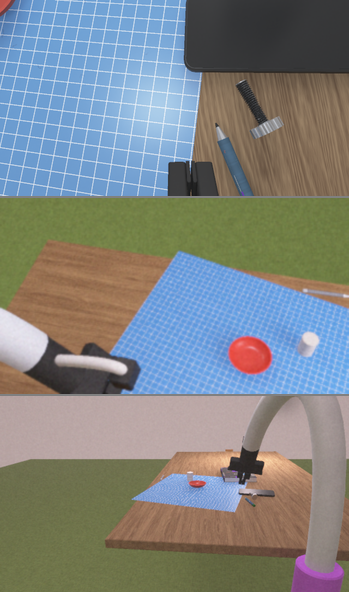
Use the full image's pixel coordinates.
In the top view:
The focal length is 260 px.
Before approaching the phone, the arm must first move 6.6 cm to the right and 4.9 cm up.
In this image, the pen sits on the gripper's right.
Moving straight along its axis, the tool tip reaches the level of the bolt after 6.2 cm.
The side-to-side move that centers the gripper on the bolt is 5.4 cm to the right.
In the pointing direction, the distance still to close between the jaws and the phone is 10.1 cm.
